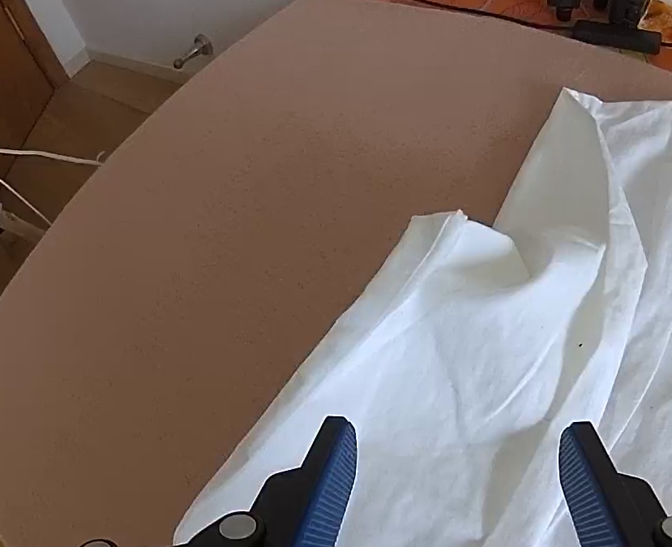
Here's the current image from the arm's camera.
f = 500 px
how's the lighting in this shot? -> fairly bright and soft
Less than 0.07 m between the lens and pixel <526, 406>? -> no
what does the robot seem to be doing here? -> handling or folding a cloth
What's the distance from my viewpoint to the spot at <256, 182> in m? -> 0.319 m
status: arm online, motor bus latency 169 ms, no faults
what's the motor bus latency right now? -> the motor bus latency is 169 ms.
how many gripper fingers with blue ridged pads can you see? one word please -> two
